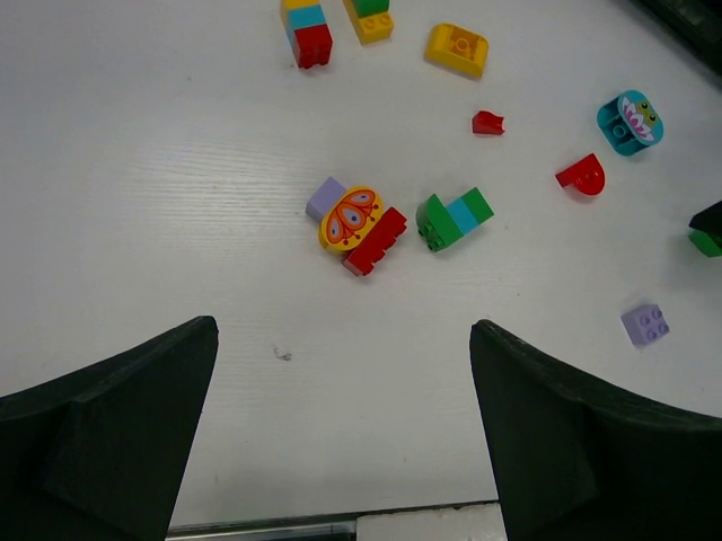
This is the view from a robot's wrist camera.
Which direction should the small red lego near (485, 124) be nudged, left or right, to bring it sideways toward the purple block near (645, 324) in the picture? right
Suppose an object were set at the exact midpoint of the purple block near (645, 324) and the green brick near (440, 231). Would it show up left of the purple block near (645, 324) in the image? yes
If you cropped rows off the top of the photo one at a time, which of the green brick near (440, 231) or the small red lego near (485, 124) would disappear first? the small red lego
